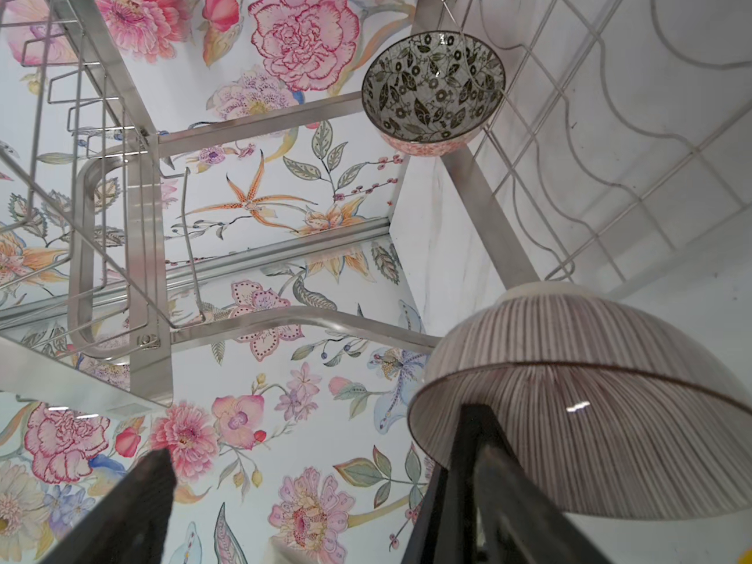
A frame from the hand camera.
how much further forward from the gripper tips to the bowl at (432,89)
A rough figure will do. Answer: 34 centimetres
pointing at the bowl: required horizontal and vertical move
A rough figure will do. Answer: right by 10 centimetres, up by 5 centimetres
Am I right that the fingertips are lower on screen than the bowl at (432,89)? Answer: yes
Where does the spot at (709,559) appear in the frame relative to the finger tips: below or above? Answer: below
